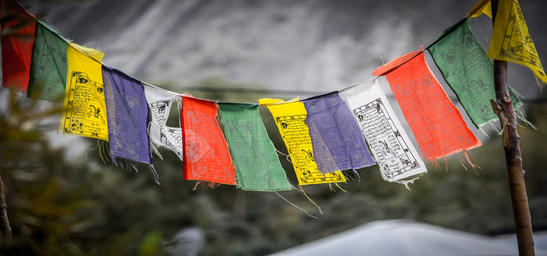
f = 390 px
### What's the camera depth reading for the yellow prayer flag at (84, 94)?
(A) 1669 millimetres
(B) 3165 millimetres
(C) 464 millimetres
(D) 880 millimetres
(D) 880 millimetres

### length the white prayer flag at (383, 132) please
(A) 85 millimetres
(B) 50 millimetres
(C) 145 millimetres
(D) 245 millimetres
(D) 245 millimetres

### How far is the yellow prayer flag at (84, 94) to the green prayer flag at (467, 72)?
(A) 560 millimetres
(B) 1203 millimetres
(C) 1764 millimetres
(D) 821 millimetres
(D) 821 millimetres

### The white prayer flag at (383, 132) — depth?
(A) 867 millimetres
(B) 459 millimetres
(A) 867 millimetres

